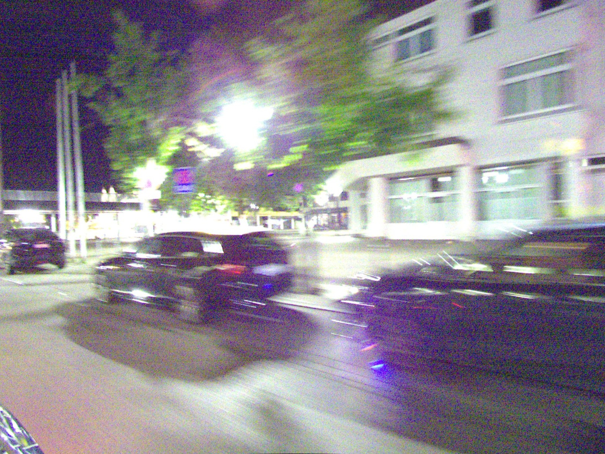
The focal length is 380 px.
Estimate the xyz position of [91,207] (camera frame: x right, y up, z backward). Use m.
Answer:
(-22.72, 2.05, -40.38)

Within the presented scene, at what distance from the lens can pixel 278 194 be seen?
95.8 feet

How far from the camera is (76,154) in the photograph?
1526cm

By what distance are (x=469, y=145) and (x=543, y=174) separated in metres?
3.29

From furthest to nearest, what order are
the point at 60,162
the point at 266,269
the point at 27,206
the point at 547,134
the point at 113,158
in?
the point at 27,206
the point at 60,162
the point at 547,134
the point at 113,158
the point at 266,269

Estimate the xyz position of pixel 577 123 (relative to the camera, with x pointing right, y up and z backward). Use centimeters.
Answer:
(1031, 375, -1421)

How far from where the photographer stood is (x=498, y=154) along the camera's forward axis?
647 inches

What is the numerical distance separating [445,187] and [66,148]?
65.6 feet

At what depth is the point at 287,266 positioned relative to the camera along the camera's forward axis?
621 cm

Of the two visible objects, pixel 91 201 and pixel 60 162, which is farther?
pixel 91 201

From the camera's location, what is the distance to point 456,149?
16.2m

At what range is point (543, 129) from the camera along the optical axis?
49.0ft

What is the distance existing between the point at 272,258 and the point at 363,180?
16.7 metres

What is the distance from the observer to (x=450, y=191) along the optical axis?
19.0 meters

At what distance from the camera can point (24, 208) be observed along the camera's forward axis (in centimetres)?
3552

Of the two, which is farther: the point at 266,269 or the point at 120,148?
the point at 120,148

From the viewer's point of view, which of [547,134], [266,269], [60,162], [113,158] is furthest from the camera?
[60,162]

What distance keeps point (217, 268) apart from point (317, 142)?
9.75 feet

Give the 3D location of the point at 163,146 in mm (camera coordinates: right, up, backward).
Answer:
(-4201, 2360, -11350)

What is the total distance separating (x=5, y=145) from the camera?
30.1 meters

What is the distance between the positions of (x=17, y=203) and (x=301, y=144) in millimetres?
40358

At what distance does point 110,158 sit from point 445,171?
49.6 feet

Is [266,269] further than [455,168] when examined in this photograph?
No
